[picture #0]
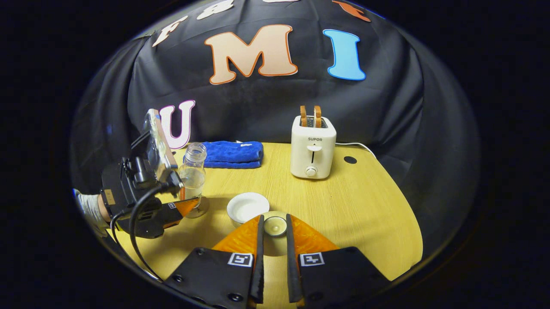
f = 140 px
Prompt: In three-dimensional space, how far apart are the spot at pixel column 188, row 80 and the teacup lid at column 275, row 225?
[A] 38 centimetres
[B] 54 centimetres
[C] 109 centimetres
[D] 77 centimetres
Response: D

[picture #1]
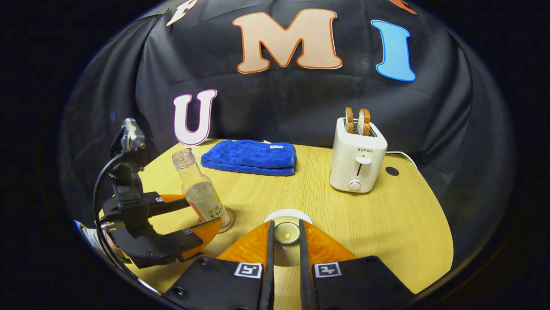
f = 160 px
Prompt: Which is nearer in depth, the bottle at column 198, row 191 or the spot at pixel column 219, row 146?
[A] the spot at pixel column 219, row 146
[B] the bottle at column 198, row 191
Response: B

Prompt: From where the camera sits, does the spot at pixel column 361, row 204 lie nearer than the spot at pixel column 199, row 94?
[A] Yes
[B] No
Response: A

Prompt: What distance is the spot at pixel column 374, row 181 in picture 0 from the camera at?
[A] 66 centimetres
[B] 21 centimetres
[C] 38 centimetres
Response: C

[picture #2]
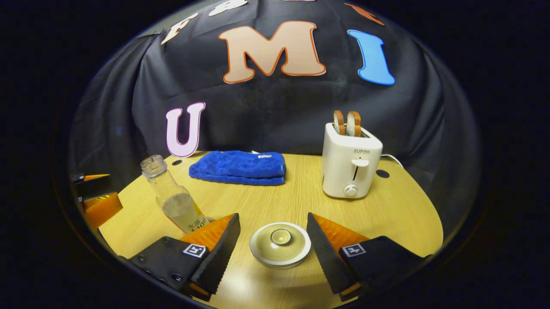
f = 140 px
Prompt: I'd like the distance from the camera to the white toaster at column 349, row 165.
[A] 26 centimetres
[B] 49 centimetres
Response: A

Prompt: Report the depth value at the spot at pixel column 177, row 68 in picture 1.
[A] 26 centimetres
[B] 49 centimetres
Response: B

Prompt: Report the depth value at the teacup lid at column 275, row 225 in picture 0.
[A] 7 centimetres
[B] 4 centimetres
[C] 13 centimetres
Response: C

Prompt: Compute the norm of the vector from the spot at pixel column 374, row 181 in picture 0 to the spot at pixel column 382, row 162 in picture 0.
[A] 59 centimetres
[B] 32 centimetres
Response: B

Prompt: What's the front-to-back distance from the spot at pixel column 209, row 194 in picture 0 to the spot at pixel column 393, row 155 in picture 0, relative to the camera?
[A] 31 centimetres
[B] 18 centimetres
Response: B

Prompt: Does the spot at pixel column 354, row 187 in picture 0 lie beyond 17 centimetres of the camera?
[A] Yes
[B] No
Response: A

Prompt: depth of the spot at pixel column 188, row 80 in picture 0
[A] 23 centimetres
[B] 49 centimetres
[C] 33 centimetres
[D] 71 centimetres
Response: B

